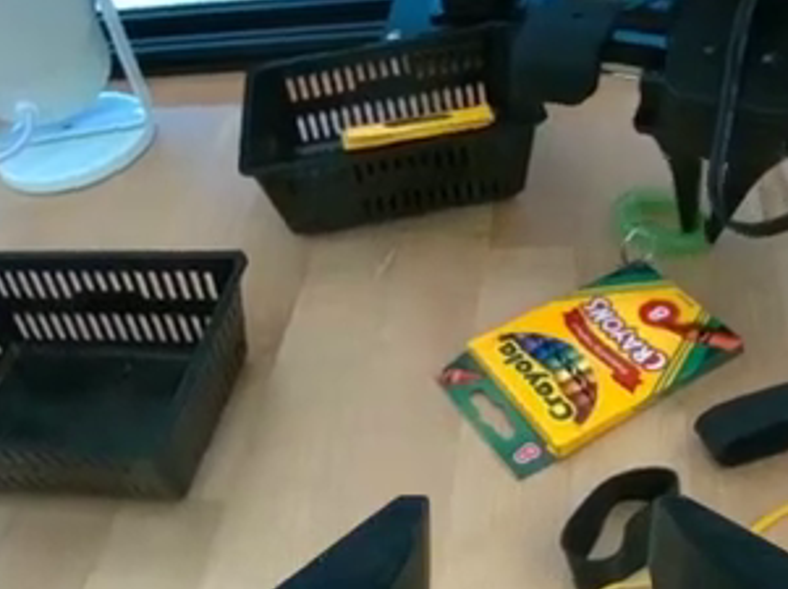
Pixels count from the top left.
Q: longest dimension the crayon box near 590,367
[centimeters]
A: 11.6 centimeters
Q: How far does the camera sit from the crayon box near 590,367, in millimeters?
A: 363 millimeters
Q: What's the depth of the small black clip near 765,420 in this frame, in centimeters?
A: 32.5 centimeters
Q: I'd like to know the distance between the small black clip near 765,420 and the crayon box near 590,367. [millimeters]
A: 75 millimeters
